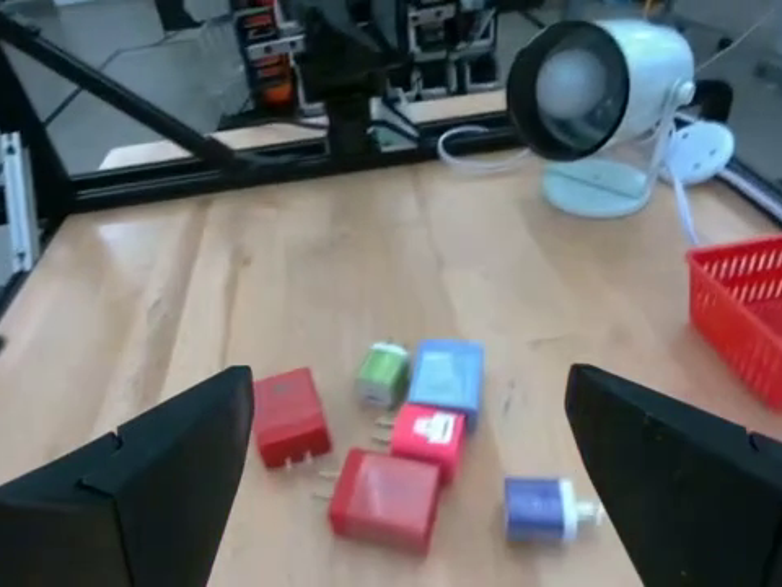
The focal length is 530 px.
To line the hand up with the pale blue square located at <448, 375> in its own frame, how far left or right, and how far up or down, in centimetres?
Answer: It's 4.8 centimetres to the right and 11.4 centimetres down in the gripper's frame.
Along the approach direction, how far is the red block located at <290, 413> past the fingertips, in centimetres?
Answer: Approx. 19.1 centimetres.
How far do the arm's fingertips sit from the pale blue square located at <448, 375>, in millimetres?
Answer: It's 240 millimetres.
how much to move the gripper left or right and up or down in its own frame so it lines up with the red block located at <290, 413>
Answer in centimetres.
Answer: In the tool frame, pointing the fingers straight at the red block located at <290, 413> calls for a shift of 5.4 centimetres to the left and 13.3 centimetres down.
